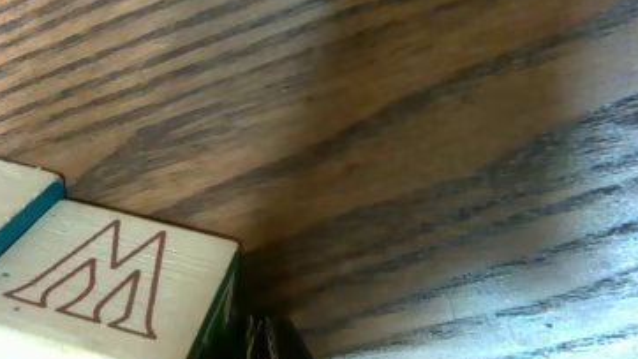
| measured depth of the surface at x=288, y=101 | 8 centimetres |
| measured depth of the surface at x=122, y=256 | 8 centimetres |
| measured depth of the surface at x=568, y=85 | 7 centimetres |
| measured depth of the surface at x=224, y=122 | 8 centimetres |
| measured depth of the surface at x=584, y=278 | 8 centimetres |
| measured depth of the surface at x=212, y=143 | 8 centimetres |
